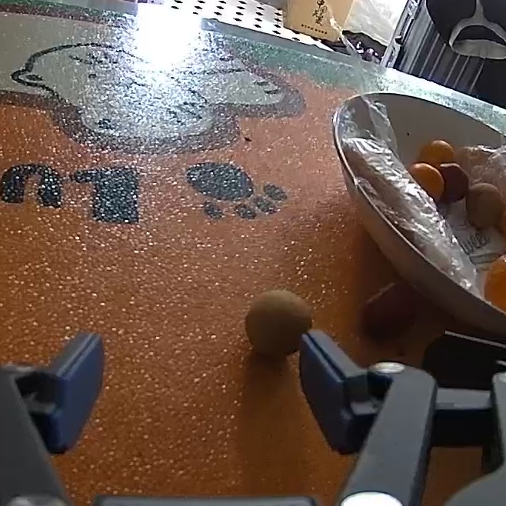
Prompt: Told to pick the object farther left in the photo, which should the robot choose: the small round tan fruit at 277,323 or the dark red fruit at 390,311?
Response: The small round tan fruit

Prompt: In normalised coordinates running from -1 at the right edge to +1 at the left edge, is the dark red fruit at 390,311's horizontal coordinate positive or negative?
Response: Negative

